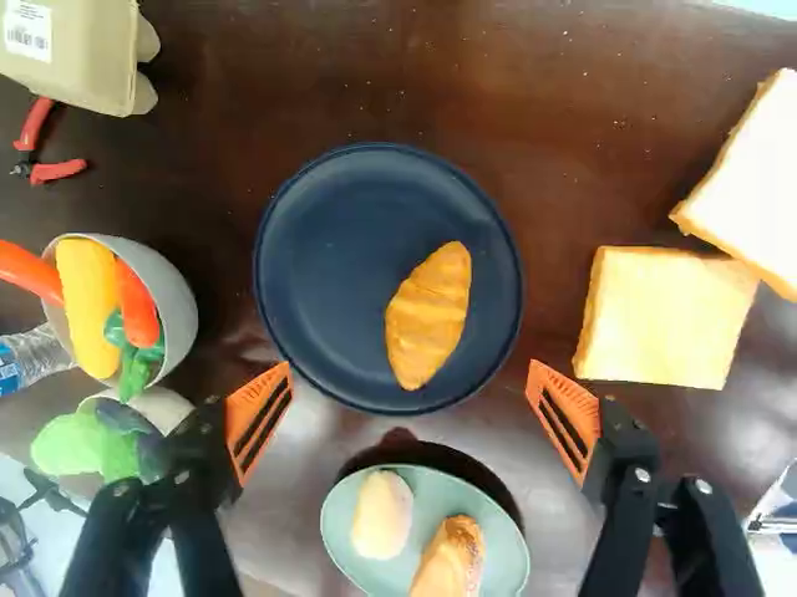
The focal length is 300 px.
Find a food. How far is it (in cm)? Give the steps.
Location: (425, 317)
Edges: (393, 369), (469, 252)
Size in the image = √((469 - 393)² + (369 - 252)²) = 140 px
True size ≈ 12.2 cm
Distance from the camera = focal length · true size / size in the image = 300 · 12.2 / 140 = 26.1 cm
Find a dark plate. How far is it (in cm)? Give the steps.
Location: (346, 229)
Edges: (325, 154), (450, 405)
Size in the image = √((450 - 325)² + (405 - 154)²) = 280 px
True size ≈ 25.6 cm
Distance from the camera = focal length · true size / size in the image = 300 · 25.6 / 280 = 27.4 cm
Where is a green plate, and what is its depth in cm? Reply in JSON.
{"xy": [443, 496], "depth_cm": 34.3}
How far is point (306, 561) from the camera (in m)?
0.431
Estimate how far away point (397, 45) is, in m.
0.227
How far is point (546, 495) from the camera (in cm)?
31.9
